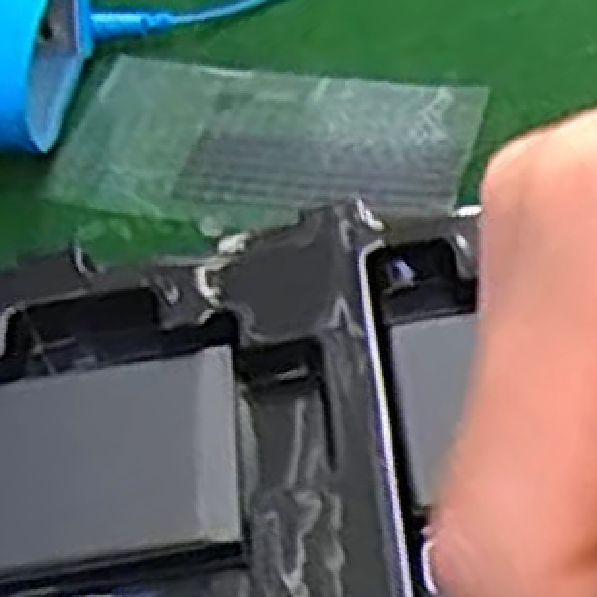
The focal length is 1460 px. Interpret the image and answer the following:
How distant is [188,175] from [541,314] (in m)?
0.23

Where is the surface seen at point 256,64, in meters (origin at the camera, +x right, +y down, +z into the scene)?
(-0.012, -0.068, 0.426)

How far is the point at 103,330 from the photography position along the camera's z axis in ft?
0.94

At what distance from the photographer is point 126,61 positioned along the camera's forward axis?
1.371ft

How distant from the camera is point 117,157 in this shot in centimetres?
38.9

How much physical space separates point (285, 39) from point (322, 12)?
14mm

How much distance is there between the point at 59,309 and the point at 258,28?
0.17 meters

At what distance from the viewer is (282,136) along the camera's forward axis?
0.39 metres

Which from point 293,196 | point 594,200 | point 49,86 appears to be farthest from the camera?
point 49,86

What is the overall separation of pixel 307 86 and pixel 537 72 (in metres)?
0.06

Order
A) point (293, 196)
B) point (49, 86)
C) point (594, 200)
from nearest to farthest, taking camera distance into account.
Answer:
point (594, 200), point (293, 196), point (49, 86)

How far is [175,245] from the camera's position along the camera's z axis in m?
0.38

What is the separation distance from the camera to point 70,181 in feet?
1.26

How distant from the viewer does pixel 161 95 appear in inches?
15.96

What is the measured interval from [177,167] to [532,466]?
242 millimetres

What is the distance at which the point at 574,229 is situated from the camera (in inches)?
6.20

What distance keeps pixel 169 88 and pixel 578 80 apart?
0.372 feet

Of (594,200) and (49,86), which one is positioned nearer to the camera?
(594,200)

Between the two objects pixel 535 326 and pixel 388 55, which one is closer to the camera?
pixel 535 326

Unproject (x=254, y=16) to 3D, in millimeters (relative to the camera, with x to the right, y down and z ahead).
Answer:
(-13, -83, 430)

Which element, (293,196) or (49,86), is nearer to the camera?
(293,196)

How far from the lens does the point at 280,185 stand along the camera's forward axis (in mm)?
378

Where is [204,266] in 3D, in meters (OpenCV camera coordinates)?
(-0.018, -0.006, 0.289)
